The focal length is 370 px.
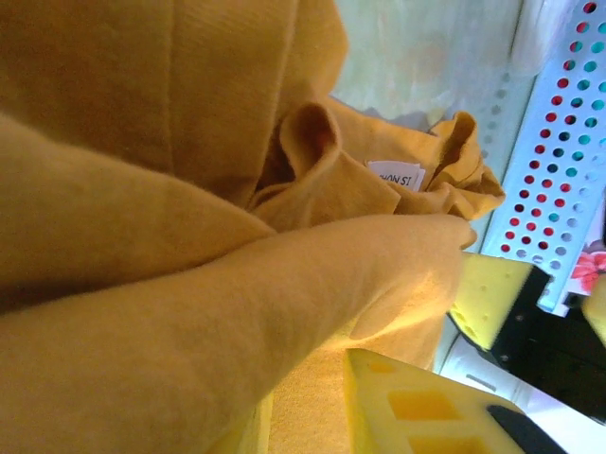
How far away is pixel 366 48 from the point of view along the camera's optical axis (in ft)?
0.35

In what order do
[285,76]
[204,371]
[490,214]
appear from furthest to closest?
[490,214] → [285,76] → [204,371]

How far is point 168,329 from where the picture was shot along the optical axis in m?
0.05

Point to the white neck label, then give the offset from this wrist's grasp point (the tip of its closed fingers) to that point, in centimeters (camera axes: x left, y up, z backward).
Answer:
(397,174), offset (-3.4, 4.9, -4.4)

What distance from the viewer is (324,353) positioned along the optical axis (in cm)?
9.7

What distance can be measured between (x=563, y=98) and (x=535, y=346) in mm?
237

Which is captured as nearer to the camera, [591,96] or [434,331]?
[434,331]

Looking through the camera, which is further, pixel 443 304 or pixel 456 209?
pixel 456 209

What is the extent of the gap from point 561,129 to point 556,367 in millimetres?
235

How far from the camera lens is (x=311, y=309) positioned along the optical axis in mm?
70

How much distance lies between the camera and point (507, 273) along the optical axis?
21.4 cm

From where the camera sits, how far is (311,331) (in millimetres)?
70

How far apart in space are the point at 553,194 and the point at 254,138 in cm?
36.5

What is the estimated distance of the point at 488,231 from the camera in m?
0.39

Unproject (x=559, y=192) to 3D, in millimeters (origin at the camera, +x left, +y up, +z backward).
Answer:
(-239, 32, -344)

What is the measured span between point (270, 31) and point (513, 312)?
21.5 centimetres

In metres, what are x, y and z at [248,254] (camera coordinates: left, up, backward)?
(0.010, -0.005, -0.071)

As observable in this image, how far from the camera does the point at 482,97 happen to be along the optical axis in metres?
0.22
